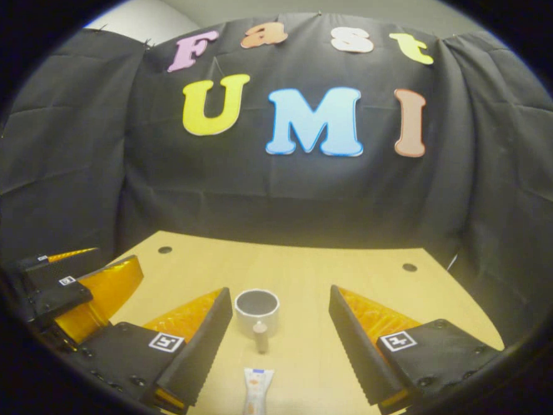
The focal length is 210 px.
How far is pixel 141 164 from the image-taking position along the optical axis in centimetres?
85.0

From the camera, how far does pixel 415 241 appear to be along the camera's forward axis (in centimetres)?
67.6

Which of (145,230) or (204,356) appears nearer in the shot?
(204,356)

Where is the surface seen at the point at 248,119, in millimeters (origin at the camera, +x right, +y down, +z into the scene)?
(-105, -375, 700)

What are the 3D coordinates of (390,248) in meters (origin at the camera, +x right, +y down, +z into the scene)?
(0.445, 0.172, 0.704)

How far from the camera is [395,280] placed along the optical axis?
494 mm

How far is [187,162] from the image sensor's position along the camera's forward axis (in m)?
0.79

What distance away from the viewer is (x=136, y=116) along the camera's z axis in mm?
797

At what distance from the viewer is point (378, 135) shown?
606mm

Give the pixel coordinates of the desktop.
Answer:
(295,265)

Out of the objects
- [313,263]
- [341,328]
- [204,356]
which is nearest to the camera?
[204,356]

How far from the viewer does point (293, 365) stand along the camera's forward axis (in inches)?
9.44

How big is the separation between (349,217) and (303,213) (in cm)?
16.9

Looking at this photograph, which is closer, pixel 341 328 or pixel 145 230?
pixel 341 328

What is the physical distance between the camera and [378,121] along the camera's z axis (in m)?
0.59

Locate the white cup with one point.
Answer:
(256, 310)

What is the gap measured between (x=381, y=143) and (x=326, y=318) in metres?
0.62

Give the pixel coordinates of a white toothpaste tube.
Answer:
(256, 394)

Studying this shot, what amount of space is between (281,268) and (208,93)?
81.3cm

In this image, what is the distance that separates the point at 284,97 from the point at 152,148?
2.129ft
